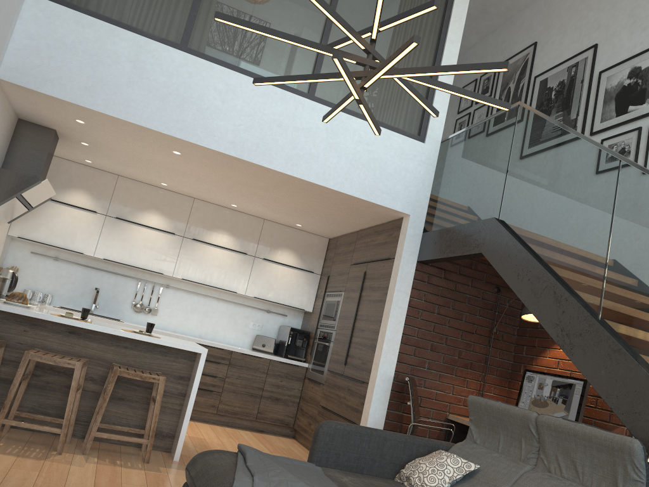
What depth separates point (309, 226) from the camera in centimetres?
660

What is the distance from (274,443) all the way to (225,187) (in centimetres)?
269

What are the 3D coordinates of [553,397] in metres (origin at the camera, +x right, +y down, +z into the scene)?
(1.85, 1.24, 4.53)

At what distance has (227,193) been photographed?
5948mm

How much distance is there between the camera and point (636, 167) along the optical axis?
3106 millimetres

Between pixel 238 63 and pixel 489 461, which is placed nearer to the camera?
pixel 489 461

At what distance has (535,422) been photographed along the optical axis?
3037mm

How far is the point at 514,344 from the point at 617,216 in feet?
8.25

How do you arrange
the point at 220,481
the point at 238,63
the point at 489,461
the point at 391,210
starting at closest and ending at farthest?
the point at 220,481
the point at 489,461
the point at 238,63
the point at 391,210

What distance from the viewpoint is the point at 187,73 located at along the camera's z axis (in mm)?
4535

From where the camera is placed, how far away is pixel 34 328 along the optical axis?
418cm

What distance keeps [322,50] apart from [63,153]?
4598mm

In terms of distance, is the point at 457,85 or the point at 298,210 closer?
the point at 298,210

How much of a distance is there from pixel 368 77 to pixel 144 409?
3.38 m

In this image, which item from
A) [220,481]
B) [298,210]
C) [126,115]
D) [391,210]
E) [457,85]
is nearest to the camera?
[220,481]

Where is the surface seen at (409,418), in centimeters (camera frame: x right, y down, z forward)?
(75, 153, 492)

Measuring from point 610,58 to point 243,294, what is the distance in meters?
4.51

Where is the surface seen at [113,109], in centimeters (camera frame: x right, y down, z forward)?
(-162, -103, 431)

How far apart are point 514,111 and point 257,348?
4.02 meters

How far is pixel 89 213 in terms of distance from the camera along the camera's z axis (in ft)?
20.1

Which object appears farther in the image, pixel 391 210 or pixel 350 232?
pixel 350 232

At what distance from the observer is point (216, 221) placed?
6.59 m

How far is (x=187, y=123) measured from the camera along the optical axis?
449 cm
